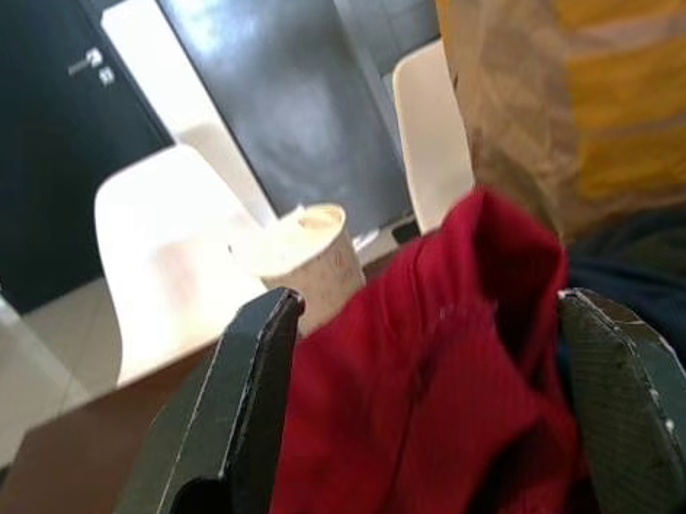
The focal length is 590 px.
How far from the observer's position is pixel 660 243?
0.239m

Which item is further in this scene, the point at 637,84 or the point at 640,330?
the point at 637,84

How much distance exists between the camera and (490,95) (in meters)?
0.356

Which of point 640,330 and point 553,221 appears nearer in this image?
point 640,330

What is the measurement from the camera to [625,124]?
11.35 inches

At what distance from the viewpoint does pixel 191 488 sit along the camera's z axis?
6.7cm

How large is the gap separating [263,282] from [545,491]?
1.292 ft

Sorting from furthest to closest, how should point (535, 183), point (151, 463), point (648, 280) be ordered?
point (535, 183), point (648, 280), point (151, 463)

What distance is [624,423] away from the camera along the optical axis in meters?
0.080

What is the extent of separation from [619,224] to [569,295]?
0.231 metres

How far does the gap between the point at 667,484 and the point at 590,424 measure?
0.026 metres

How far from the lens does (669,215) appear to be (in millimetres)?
272

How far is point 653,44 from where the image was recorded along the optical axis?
26.1cm

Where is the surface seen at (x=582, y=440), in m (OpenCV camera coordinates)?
(0.040, 0.031, 0.097)

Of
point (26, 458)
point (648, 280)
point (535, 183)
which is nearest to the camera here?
point (648, 280)

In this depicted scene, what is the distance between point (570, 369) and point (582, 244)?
225 millimetres

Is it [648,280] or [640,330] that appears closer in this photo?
[640,330]

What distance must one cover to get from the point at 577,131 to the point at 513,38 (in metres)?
0.061

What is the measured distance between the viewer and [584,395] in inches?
3.77

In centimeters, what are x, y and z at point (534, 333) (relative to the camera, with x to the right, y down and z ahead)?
(3.8, 1.5, 11.7)

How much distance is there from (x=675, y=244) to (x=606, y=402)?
0.179m

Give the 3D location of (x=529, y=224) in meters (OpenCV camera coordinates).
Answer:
(0.043, -0.008, 0.133)

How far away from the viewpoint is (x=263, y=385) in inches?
3.28
